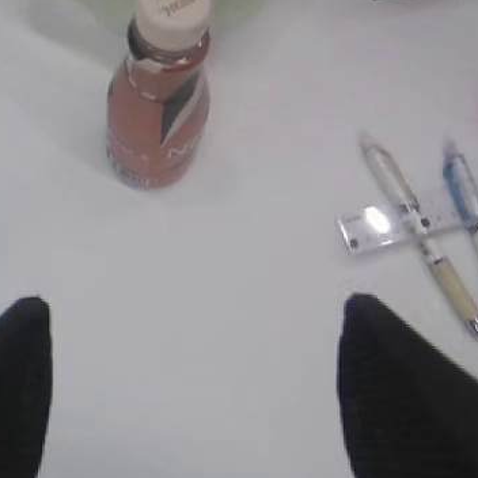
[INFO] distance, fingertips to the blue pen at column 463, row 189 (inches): 14
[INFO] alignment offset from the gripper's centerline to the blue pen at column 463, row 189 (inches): right: 7; down: 4
